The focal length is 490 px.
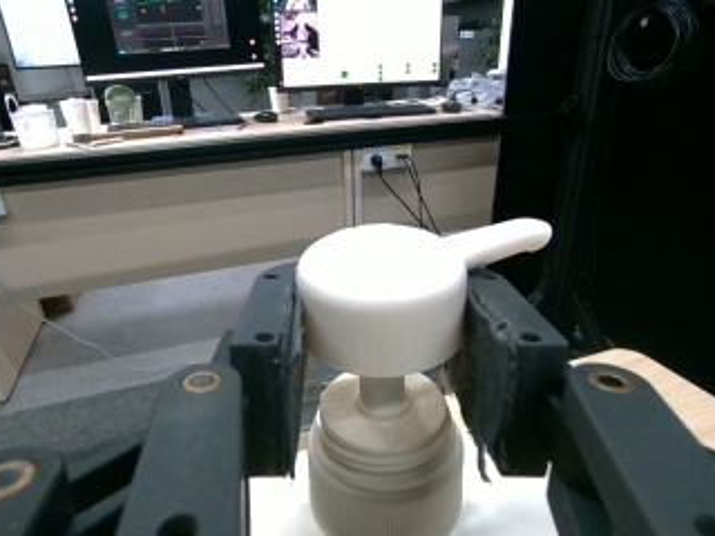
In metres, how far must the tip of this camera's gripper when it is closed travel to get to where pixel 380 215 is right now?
1.532

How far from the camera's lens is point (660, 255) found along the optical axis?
44.22 inches

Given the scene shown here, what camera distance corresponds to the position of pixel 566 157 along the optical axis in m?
1.198

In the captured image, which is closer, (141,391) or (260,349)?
(260,349)

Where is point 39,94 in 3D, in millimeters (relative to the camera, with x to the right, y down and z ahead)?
(-2380, -1294, 3501)

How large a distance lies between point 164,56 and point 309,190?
65.6 cm

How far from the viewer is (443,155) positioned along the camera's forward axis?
163.7 centimetres

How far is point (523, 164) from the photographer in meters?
1.232

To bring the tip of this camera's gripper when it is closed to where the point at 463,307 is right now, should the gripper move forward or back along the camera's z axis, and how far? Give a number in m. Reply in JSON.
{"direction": "back", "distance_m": 0.018}

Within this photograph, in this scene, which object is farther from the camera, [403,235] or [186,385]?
[403,235]

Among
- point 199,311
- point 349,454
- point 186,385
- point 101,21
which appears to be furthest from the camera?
point 199,311

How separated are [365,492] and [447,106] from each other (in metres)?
1.671

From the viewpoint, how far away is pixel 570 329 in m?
1.343

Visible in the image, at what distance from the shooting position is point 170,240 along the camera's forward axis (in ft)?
4.745

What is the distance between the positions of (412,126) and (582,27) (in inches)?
16.91

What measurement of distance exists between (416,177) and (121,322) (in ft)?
4.131

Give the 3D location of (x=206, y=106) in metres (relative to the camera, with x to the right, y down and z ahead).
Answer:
(-0.562, -0.602, 1.777)

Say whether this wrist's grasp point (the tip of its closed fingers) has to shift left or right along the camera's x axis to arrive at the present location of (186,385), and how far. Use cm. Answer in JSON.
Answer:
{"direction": "left", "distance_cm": 3.0}

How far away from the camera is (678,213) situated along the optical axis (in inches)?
41.95

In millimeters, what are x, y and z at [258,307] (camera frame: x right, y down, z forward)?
(-18, 7, 87)

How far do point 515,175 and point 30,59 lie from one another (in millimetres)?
3638

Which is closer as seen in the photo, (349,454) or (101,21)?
(349,454)

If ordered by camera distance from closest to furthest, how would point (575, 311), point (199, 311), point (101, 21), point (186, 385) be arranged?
point (186, 385) < point (575, 311) < point (101, 21) < point (199, 311)

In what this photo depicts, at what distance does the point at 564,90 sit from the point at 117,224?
1230 millimetres

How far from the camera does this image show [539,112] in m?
1.160

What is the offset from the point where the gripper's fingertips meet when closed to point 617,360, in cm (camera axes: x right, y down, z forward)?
(28.0, 10.0, 43.1)

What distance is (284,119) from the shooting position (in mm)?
1573
